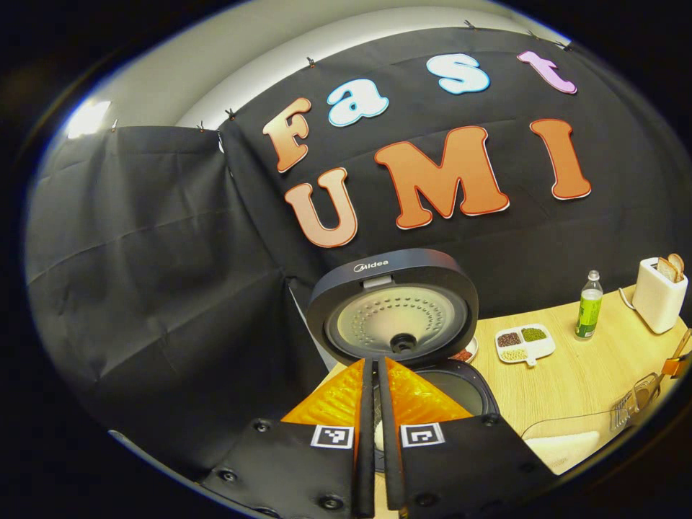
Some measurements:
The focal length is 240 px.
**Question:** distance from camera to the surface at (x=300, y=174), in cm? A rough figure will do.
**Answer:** About 86 cm

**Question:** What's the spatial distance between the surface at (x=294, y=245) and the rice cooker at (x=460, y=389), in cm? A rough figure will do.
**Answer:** About 94 cm

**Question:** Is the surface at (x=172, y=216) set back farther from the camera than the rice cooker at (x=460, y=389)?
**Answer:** Yes

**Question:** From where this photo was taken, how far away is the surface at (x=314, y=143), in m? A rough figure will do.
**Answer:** About 0.78 m

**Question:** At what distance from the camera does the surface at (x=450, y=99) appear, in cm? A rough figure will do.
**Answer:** About 48 cm

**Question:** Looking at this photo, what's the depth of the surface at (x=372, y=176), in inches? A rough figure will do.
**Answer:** About 28 in

